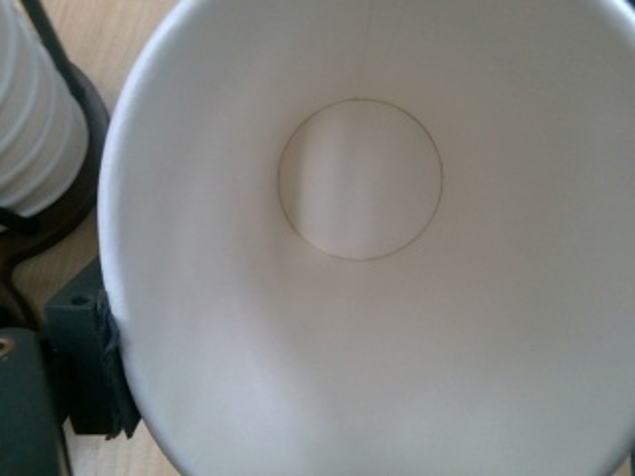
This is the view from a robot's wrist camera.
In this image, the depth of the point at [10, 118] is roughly 13.5 cm.
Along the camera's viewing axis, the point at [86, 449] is 16.7 cm out.
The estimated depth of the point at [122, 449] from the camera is 16.9 cm.
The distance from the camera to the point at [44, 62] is 15.3 cm.
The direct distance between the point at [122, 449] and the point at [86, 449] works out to 1.4 cm.
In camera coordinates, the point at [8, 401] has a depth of 5.4 cm.
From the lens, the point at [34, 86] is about 14.3 cm away.
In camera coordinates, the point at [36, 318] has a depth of 17.6 cm.
